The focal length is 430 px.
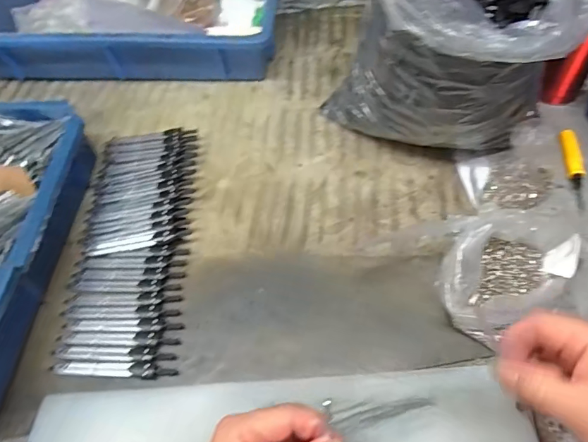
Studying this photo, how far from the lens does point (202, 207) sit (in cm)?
48.1

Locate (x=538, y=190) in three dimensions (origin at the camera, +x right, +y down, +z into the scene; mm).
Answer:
(259, -32, 446)

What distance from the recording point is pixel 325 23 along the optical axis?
2.116ft

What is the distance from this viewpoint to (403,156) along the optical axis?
50.9 cm

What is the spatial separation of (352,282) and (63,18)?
50.3 centimetres

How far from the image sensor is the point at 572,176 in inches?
18.12

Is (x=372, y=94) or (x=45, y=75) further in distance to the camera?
(x=45, y=75)

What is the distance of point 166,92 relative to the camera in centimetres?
59.4

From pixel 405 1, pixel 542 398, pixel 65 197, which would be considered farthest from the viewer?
pixel 65 197

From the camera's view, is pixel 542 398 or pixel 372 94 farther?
pixel 372 94

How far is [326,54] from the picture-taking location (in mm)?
612

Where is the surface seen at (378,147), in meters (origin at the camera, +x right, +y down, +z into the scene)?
(0.103, -0.089, 0.516)

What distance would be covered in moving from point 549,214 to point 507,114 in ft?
0.388

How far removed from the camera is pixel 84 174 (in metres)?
0.490

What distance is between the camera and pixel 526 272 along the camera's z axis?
396 mm

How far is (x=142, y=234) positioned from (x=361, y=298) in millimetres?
235

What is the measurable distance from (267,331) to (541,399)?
0.763ft

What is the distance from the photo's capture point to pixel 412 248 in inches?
17.16

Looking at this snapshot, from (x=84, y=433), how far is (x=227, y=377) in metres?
0.120

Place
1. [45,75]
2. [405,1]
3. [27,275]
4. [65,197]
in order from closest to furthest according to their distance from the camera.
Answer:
[405,1]
[27,275]
[65,197]
[45,75]

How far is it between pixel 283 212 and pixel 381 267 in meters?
0.124

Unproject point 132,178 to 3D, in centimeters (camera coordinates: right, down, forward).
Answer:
(-18.6, -4.8, 49.6)

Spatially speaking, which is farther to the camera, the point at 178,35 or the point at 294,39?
the point at 294,39
